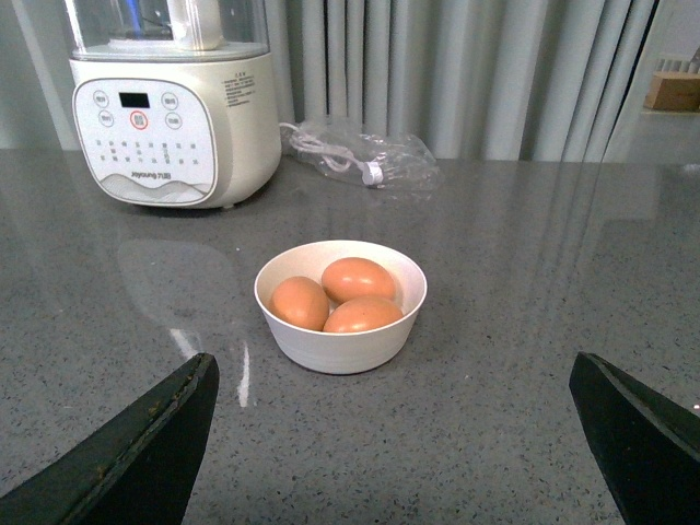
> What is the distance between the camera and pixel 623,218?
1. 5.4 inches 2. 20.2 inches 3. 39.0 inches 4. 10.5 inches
2. 20.2 inches
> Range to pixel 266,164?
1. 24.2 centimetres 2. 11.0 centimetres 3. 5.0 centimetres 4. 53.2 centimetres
4. 53.2 centimetres
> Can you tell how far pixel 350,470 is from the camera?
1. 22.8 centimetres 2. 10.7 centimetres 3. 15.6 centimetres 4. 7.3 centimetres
1. 22.8 centimetres
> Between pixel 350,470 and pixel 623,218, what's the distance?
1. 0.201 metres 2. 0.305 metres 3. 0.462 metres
3. 0.462 metres
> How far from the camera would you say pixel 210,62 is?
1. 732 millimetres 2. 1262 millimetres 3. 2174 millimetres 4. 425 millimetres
4. 425 millimetres
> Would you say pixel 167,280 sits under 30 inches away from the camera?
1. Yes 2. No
1. Yes
